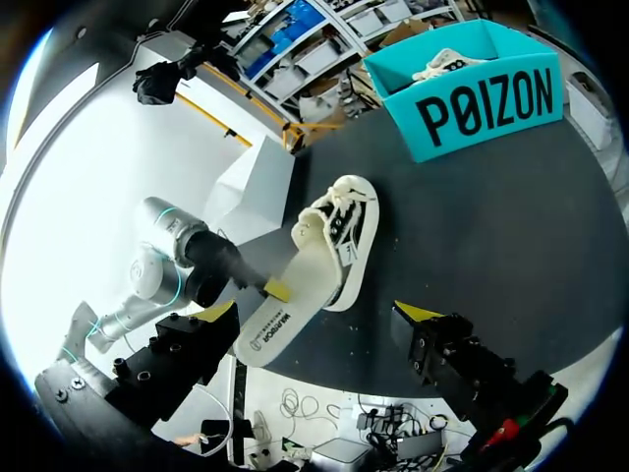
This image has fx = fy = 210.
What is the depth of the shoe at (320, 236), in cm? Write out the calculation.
Actual size ≈ 13.3 cm
Endpoints: (292, 229), (369, 250)
Size in pixels = √((369 - 292)² + (250 - 229)²) = 80 px
Distance = focal length × actual size / size in pixels = 210 × 13.3 / 80 = 34.9 cm
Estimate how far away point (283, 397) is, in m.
1.122
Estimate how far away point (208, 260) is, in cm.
27.9
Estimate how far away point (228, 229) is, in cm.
60.3
